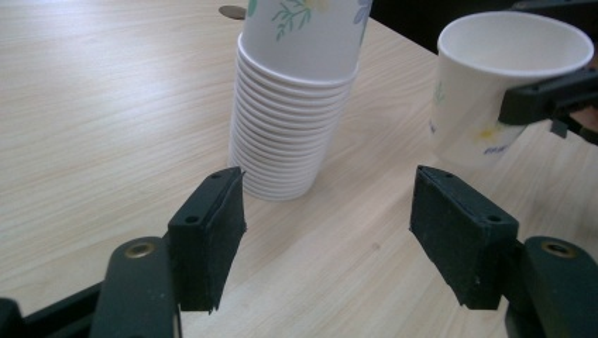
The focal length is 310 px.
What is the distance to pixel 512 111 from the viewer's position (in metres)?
0.16

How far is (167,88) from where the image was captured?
0.962 ft

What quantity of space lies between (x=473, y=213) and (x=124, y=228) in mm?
193

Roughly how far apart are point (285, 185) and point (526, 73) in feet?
0.50

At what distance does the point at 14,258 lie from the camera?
166 millimetres

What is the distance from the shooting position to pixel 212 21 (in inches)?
16.13

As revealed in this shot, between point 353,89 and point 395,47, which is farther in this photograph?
point 395,47

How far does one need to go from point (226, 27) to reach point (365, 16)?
30.8 cm

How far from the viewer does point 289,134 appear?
0.608 ft

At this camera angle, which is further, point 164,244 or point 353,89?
point 353,89

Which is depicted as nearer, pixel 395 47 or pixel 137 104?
pixel 137 104

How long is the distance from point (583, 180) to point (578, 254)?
401mm

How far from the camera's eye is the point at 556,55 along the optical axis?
177 millimetres

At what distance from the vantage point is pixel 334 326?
0.18 m

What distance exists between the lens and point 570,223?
0.29 m

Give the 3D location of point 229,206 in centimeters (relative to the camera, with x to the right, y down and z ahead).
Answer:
(-1.9, 1.0, 8.5)

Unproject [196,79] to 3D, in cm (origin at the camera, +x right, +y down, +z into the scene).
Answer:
(-10.5, -9.2, 31.4)

